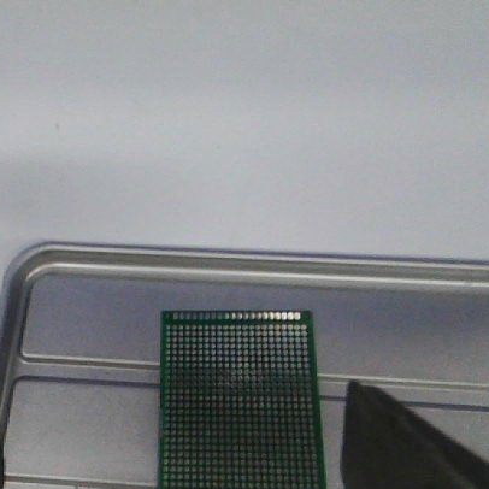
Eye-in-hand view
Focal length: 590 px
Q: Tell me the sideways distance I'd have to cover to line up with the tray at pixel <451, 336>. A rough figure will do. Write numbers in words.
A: Right eleven centimetres.
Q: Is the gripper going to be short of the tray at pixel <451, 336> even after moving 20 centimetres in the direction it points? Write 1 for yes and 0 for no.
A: 0
